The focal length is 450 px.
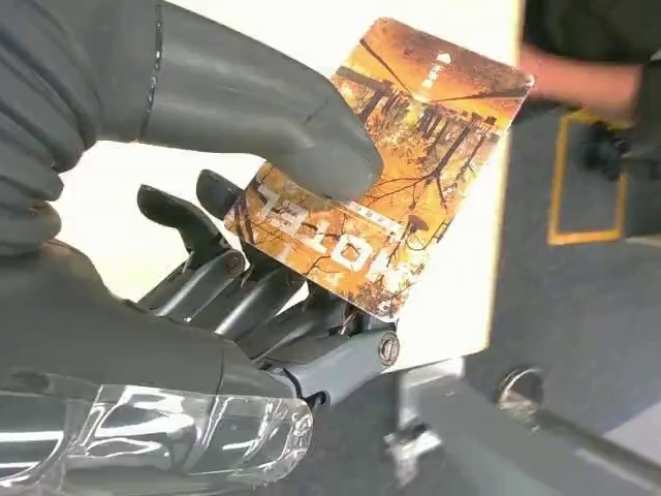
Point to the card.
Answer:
(391, 156)

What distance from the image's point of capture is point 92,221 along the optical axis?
294mm

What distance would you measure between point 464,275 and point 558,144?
1.568 metres

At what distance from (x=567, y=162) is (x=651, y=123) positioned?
126.6 centimetres

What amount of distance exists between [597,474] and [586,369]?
1239 millimetres

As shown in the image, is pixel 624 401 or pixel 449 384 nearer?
pixel 449 384

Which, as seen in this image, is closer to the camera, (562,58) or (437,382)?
(562,58)

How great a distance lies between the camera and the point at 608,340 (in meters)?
2.213

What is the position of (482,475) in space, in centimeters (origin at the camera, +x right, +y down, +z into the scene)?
(42.6, 63.6, 120.4)

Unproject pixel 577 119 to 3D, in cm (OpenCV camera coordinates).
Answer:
(102.9, -53.5, 177.7)

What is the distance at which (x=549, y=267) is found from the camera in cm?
183.2

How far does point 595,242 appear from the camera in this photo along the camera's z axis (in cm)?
201.8

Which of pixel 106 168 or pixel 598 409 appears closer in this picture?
pixel 106 168

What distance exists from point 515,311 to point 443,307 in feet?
4.653

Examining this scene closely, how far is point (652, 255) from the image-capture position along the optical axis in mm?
2371

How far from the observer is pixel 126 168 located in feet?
0.985

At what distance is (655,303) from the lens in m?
2.480

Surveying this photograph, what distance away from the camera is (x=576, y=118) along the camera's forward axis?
1.777 meters
